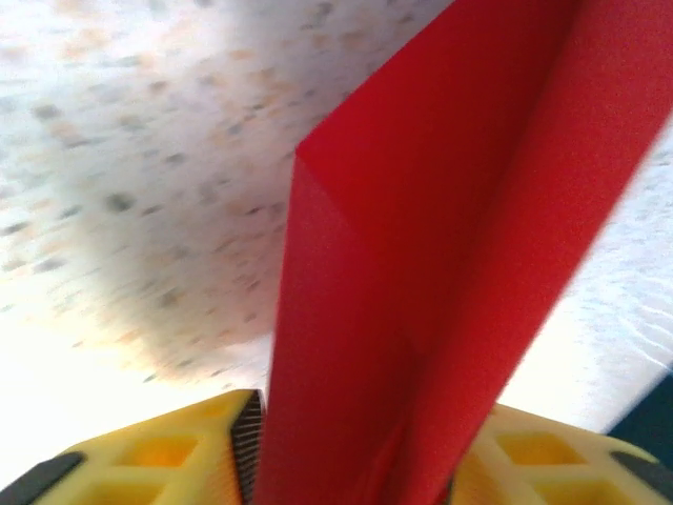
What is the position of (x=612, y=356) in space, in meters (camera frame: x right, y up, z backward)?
(0.200, -0.072, -0.297)

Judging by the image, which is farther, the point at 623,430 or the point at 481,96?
the point at 623,430

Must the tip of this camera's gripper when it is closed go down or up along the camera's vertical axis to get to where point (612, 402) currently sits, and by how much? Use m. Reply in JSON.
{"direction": "down", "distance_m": 0.104}

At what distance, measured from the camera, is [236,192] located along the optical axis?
82 millimetres

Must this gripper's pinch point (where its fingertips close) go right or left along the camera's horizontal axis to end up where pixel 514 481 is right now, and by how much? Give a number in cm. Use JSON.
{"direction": "right", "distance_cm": 2.3}

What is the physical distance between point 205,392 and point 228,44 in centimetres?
8.3

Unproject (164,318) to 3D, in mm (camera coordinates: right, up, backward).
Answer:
(-38, -13, -89)

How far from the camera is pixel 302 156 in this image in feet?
0.268

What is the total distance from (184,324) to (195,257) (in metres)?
0.018

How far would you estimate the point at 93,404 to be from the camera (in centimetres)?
9.1

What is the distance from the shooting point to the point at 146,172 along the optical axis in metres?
0.072

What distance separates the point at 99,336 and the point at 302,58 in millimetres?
68

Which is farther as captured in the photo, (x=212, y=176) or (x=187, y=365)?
(x=187, y=365)

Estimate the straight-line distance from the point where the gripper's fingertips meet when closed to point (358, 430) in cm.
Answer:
1.2

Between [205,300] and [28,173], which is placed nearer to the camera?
[28,173]

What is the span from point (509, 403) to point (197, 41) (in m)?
0.242

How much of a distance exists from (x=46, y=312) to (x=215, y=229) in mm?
34

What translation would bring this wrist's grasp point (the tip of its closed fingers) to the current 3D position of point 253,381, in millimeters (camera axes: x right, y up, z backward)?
(-25, 0, -22)

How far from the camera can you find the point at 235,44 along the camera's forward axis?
0.222ft

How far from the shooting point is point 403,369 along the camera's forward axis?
0.081 meters

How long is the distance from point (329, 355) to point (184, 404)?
0.050 m

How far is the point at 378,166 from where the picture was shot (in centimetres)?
7.9

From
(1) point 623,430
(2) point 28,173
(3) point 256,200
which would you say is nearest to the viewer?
(2) point 28,173

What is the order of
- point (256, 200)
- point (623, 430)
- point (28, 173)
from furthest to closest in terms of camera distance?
point (623, 430), point (256, 200), point (28, 173)

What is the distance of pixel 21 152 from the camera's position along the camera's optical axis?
0.061 metres

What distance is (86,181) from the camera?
0.222 ft

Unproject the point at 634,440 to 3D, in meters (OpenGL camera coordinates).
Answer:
(0.360, -0.223, -0.494)
